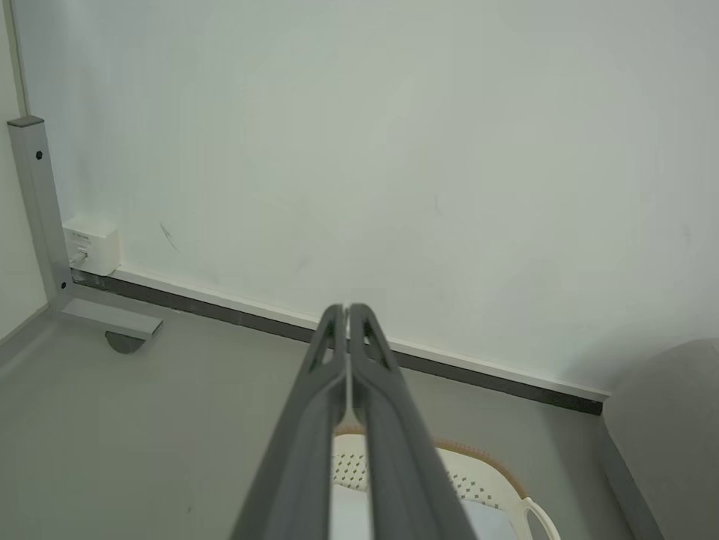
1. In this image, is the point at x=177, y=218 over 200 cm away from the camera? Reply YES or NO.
NO
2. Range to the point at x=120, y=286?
about 73.1 cm
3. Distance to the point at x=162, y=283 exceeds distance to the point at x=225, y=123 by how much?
about 14.5 cm
